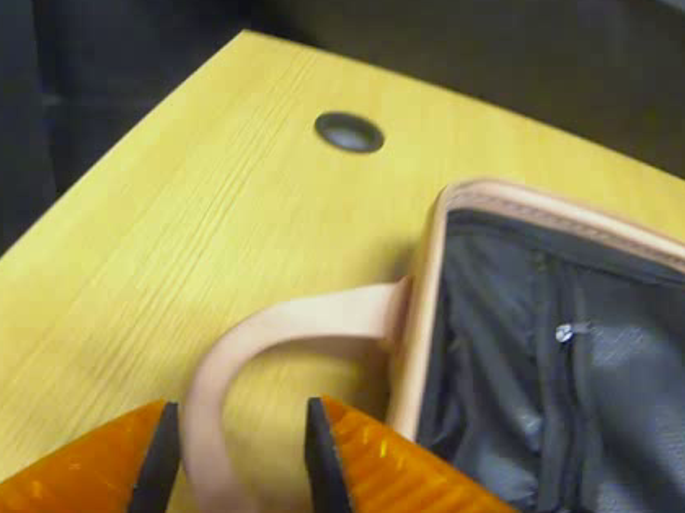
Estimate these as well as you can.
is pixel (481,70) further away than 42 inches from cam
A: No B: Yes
A
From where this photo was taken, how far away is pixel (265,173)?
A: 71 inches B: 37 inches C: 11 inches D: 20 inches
C
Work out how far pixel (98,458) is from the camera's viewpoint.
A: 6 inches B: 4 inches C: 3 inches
B
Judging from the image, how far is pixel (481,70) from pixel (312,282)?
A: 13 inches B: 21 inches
A
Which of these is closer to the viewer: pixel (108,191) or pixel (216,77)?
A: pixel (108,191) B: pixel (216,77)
A
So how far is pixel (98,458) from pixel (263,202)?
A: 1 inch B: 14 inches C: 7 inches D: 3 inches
C
